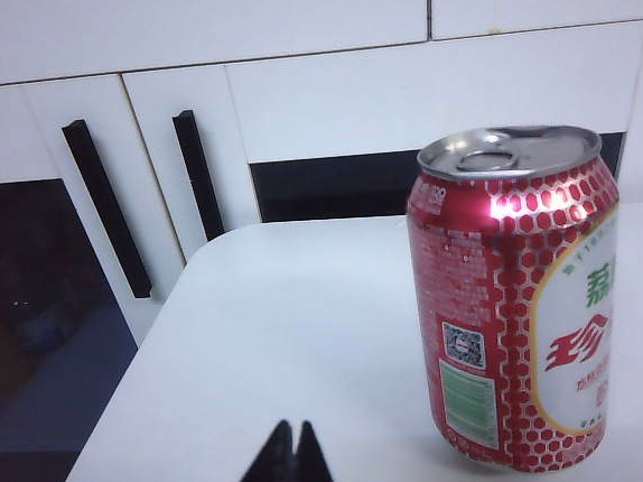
dist the white table located at [310, 339] to point [578, 385]? Give it in mm. Number only. -> 131
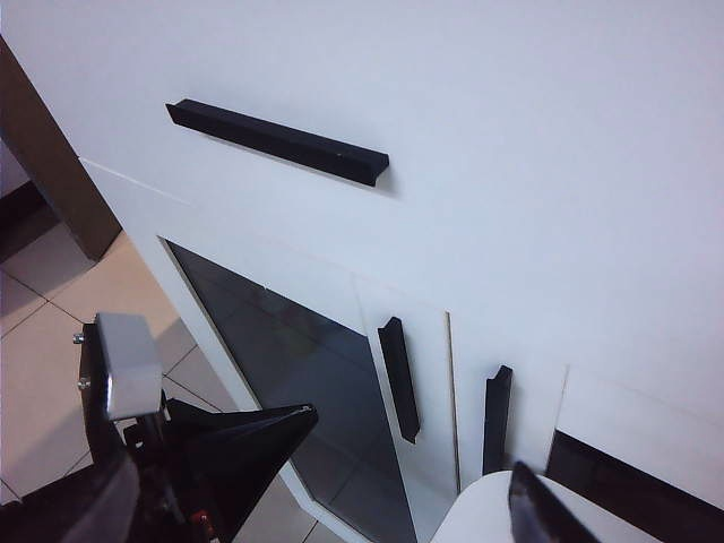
dist the pale tiled floor located at [45, 328] to point [588, 432]? Give it in mm. Number only. -> 1574
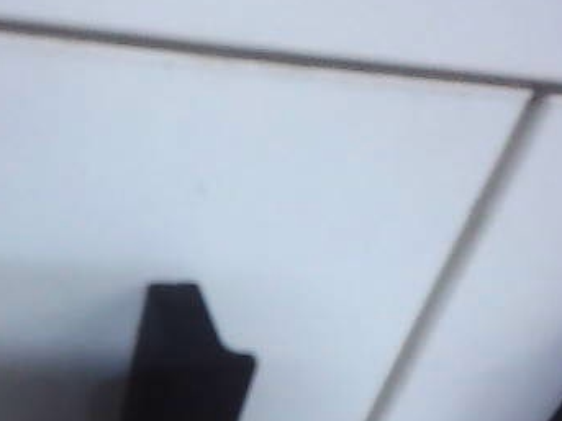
dist point [299, 143] to point [163, 105]? Give it in mm. Number only. -> 16
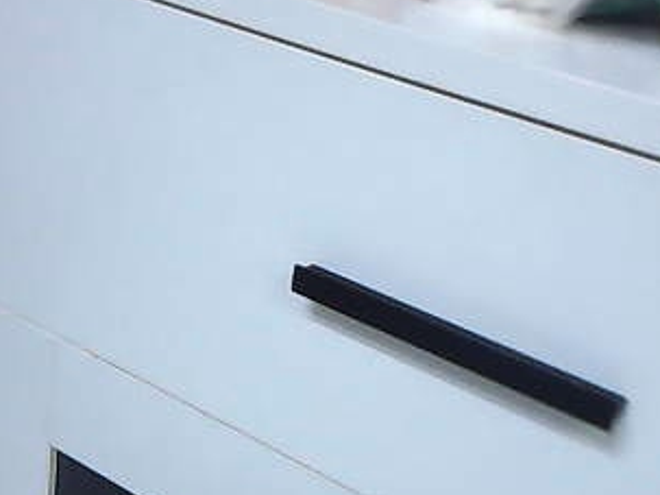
dist point [57, 62] to point [478, 138]? Give it in mm. Number only. -> 211
